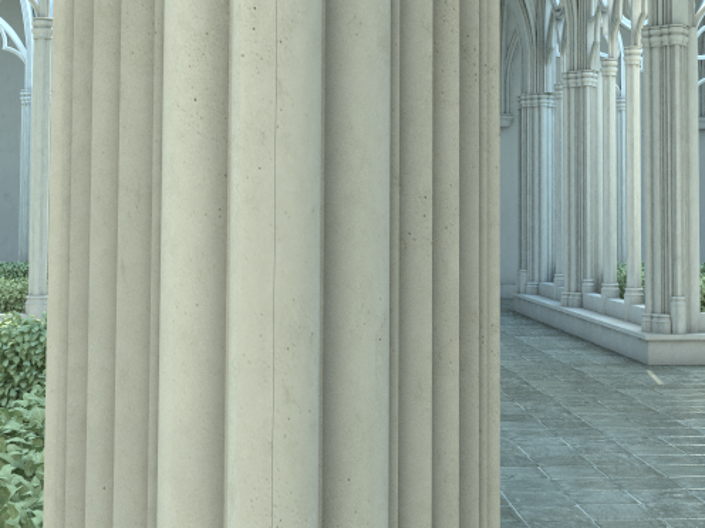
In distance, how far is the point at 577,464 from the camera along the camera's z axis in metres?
8.83

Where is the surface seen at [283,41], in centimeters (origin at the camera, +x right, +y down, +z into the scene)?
(-9, -30, 168)

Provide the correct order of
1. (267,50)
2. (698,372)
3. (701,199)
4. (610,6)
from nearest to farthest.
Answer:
(267,50) → (698,372) → (610,6) → (701,199)

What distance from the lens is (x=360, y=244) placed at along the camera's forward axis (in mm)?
1786

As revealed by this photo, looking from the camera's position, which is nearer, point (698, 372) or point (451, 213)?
point (451, 213)

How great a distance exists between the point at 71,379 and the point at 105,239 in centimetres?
22

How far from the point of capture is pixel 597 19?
18960 millimetres

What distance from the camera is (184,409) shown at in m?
1.78

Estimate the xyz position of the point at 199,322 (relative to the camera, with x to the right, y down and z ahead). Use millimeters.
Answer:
(-212, 81, 1775)

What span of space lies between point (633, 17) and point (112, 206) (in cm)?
1583

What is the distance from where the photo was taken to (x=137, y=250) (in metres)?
1.87

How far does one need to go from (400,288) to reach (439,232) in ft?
0.36

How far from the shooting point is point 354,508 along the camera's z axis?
1795mm

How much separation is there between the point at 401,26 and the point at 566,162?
59.9ft

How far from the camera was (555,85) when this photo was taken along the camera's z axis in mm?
21409

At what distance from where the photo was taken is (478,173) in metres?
1.96

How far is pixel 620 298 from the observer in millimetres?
18853

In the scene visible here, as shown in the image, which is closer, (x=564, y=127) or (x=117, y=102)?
(x=117, y=102)

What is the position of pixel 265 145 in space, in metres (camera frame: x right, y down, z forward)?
(-0.12, -0.16, 1.68)

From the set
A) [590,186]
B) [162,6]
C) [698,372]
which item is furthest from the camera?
[590,186]

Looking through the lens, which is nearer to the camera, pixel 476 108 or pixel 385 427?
pixel 385 427

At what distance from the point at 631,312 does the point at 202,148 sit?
1550 cm

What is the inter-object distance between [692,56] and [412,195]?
1402 cm
